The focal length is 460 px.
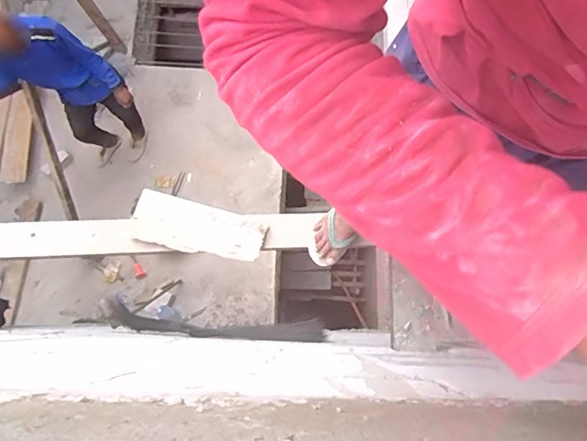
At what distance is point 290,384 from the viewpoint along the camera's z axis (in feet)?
4.39

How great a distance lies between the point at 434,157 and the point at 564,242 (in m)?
0.07

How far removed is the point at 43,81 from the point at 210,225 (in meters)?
1.85

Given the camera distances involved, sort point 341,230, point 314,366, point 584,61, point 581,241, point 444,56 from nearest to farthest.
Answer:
point 581,241 < point 584,61 < point 444,56 < point 341,230 < point 314,366

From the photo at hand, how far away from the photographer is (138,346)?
1.47 meters

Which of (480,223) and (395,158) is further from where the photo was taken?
(395,158)

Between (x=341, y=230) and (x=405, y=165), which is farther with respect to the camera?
(x=341, y=230)

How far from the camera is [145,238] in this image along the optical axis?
1.25 meters

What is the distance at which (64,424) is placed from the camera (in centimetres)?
27.4

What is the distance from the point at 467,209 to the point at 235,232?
1.08 meters

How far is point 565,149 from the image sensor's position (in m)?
0.44

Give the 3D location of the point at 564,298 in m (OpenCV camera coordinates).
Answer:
(0.106, 0.030, 0.172)

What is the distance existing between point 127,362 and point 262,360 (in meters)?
0.41

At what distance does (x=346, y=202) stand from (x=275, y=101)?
0.06 metres

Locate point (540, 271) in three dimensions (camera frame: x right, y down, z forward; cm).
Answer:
(10.0, 2.1, 17.8)

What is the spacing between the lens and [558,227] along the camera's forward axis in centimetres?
17.8

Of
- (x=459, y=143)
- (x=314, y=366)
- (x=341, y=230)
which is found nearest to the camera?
(x=459, y=143)

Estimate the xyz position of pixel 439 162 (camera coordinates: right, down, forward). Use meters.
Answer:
(0.067, -0.027, 0.205)

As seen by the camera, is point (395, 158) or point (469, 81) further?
point (469, 81)

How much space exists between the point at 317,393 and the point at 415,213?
1.18 m

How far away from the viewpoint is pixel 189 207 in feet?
4.19

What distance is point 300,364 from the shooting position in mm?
1373

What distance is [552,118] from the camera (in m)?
0.40
